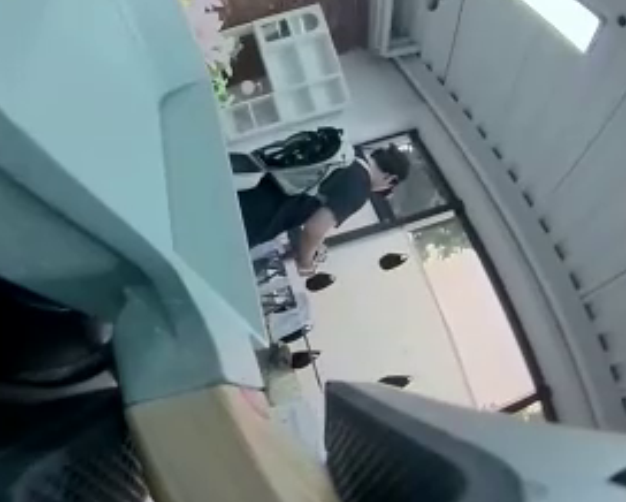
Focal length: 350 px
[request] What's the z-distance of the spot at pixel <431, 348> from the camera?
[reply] 273.9 cm.
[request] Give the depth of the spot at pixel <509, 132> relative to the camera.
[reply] 265.4 cm.
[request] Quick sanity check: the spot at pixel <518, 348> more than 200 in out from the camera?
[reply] No.
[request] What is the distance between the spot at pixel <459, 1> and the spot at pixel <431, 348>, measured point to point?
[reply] 283.8 cm.
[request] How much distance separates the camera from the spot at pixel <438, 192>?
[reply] 322.7 cm.
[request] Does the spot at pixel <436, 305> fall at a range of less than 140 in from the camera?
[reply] Yes.
